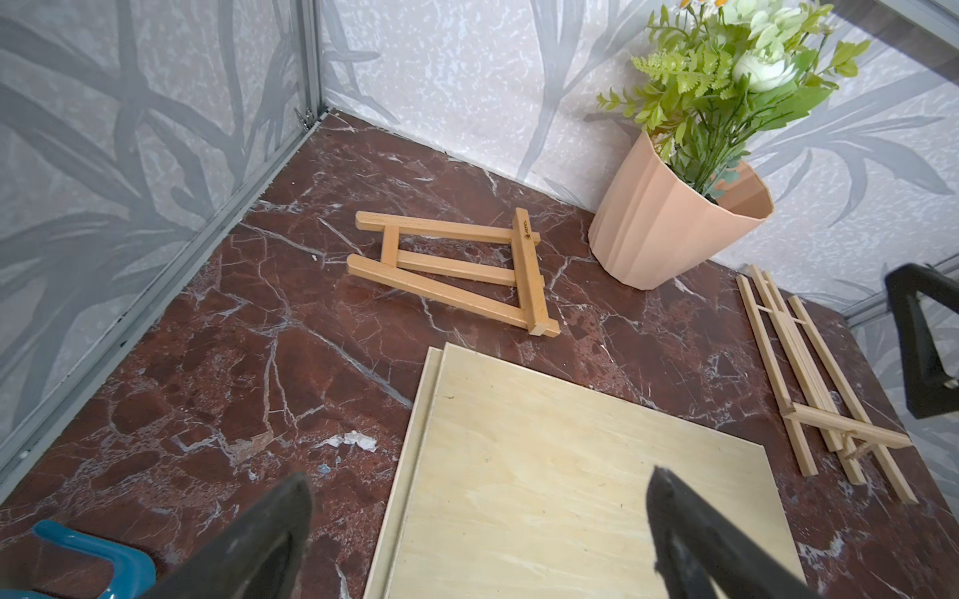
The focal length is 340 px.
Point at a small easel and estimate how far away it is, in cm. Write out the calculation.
Pixel: (527, 317)
Endpoints: (356, 214), (542, 276)
Span in pixels = √((542 − 356)² + (276 − 214)²) = 196 px
True span ≈ 24.9 cm
Depth = focal length × true span / span in pixels = 340 × 24.9 / 196 = 43.2 cm
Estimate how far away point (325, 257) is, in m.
0.416
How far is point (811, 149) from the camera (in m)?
0.541
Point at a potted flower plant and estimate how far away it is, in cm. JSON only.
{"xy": [737, 71], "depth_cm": 33.8}
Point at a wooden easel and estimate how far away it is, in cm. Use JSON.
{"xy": [840, 429], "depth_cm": 49.9}
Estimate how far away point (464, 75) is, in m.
0.539
